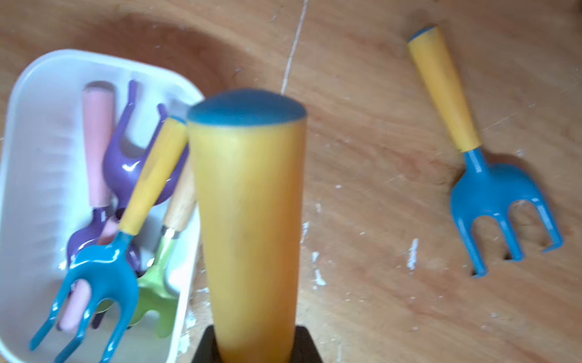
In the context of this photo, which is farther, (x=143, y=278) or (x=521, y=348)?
(x=521, y=348)

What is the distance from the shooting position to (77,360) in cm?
23.4

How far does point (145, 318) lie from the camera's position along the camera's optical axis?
0.277 m

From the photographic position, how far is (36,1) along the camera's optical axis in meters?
0.265

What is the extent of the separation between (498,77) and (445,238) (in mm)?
143

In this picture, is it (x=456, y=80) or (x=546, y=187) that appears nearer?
(x=456, y=80)

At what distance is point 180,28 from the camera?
27.0 centimetres

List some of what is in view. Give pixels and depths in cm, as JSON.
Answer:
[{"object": "wooden table", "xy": [400, 352], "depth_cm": 30.0}]

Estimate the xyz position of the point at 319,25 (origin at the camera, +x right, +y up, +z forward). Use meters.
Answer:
(0.025, 0.133, 0.273)

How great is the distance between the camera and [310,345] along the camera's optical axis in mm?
86

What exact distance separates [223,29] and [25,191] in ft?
0.721

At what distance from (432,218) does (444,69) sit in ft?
0.404

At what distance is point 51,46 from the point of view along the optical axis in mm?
269

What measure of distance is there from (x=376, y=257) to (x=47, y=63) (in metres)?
0.318

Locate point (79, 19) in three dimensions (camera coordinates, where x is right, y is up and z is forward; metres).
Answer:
(-0.205, 0.146, 0.267)

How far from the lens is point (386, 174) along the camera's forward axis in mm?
286

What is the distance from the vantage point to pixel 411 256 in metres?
0.293
